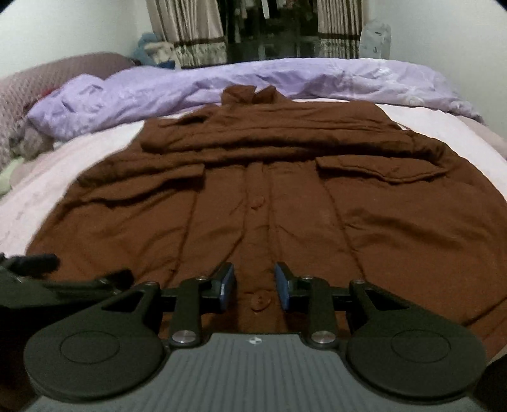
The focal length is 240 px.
<question>For my lab report, what is the width of the button seen at x=261, y=299?</question>
<answer>0.5 inches</answer>
<question>What is the distance between the camera and the button seen at x=261, y=299?
(A) 26.8 inches (B) 58.8 inches (C) 12.2 inches (D) 5.6 inches</question>
<answer>(D) 5.6 inches</answer>
